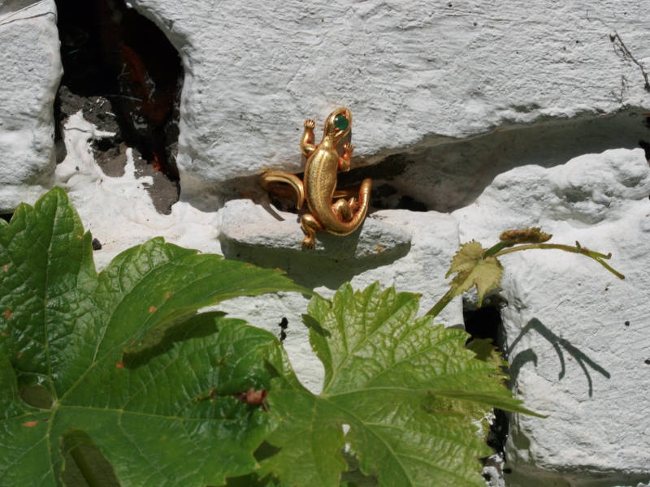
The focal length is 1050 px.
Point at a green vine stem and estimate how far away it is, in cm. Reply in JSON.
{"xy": [515, 247], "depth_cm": 34.0}
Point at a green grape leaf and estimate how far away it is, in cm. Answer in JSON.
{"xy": [474, 270], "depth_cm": 32.6}
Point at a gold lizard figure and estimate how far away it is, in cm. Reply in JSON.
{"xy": [325, 182], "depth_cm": 33.1}
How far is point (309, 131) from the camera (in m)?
0.335
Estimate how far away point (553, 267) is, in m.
0.354
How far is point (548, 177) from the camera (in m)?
0.358
